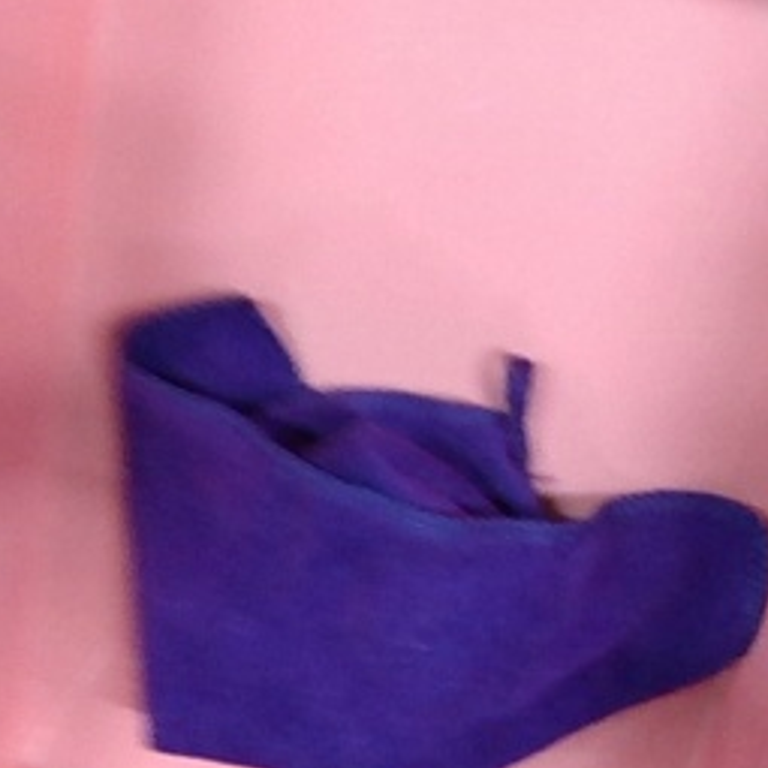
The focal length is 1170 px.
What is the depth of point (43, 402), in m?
0.341
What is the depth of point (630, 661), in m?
0.349
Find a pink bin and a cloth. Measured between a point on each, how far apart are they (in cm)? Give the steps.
Pink bin: at (742, 109), depth ≈ 30.8 cm
Cloth: at (374, 621), depth ≈ 32.2 cm
Offset across the image ≈ 16.9 cm
Depth offset = 32.2 - 30.8 = 1.4 cm
Distance = √(offset across the image² + depth offset²) = √(16.9² + 1.4²) = 17.0 cm
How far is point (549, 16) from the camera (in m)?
0.305
